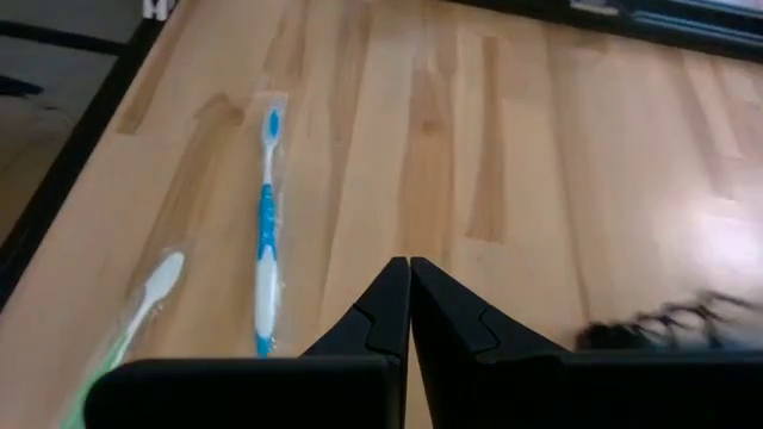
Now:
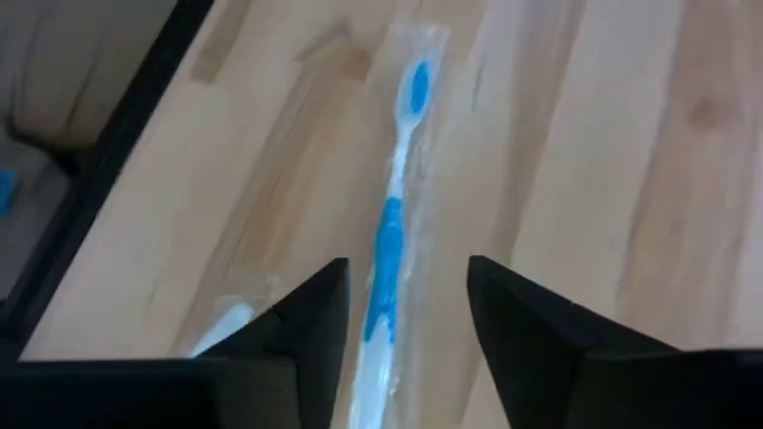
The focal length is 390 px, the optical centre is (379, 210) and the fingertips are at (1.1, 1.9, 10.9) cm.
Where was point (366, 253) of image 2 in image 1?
[253, 214]
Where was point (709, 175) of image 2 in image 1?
[434, 156]
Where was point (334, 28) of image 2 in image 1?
[216, 98]
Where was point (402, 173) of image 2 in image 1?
[270, 169]
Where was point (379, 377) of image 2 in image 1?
[271, 278]
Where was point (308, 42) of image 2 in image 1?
[200, 107]
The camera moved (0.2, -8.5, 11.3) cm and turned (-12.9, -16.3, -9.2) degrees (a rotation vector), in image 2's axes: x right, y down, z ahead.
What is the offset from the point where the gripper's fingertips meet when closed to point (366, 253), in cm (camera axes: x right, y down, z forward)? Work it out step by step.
Match in image 1: (253, 214)
Lens distortion: small
Corrected for the turn = (253, 214) rotated by (12.9, 16.3, 9.2) degrees = (374, 115)
Parallax in y = 115 - 253 = -138 px
Pixels from centre = 115 - 210 = -95 px
Depth = (focal length * move down - pixels from centre * move ahead) / parallax = (390 * (-8.5) - (-95) * 11.3) / (-138) = (-3315 - (-1073.5)) / (-138) = -2241.5 / (-138) = 16.2 cm
Right of the camera = (x - centre x) * depth / focal length = (366 - 379) * 16.2 / 390 = -0.5 cm
Down from the camera = (y - centre y) * depth / focal length = (253 - 210) * 16.2 / 390 = 1.8 cm
Offset = (right, down, depth) - fingertips = (-0.5, 1.8, 16.2) - (1.1, 1.9, 10.9) = (-1.6, -0.1, 5.3) cm
Between the fingers? no
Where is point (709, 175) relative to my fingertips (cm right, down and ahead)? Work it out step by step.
Match in image 1: (434, 156)
Lens distortion: small
Corrected for the turn = (434, 156) rotated by (12.9, 16.3, 9.2) degrees = (580, 73)
Parallax in x = 580 - 709 = -129 px
Pixels from centre = 580 - 379 = 201 px
Depth = (focal length * move right - pixels from centre * move ahead) / parallax = (390 * 0.2 - 201 * 11.3) / (-129) = (78 - 2271.3) / (-129) = -2193.3 / (-129) = 17.0 cm
Right of the camera ≈ 14.6 cm
Down from the camera ≈ -1.5 cm
Offset = (right, down, depth) - fingertips = (14.6, -1.5, 17.0) - (1.1, 1.9, 10.9) = (13.5, -3.4, 6.1) cm
Between the fingers? no
